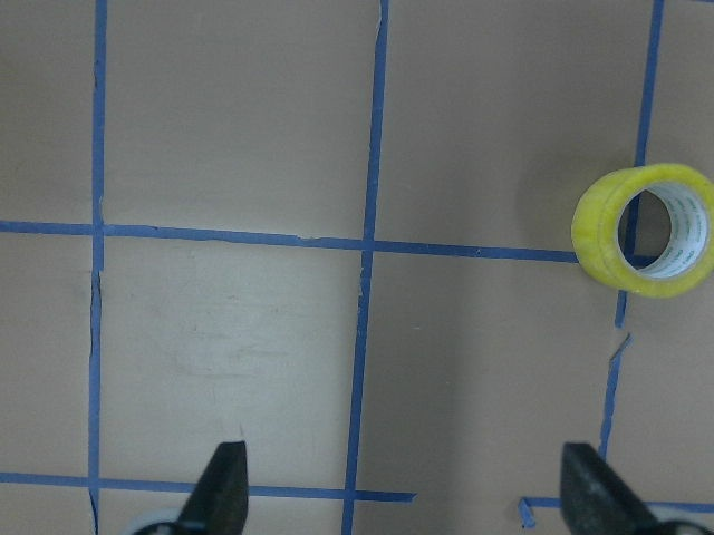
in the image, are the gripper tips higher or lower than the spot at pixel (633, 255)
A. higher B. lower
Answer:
B.
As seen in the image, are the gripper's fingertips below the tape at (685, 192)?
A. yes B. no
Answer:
A.
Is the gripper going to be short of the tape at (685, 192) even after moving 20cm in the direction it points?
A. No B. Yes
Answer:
B.
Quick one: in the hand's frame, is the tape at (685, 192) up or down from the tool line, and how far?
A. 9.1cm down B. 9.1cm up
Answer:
B.
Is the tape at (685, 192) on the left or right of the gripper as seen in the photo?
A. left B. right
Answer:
B.
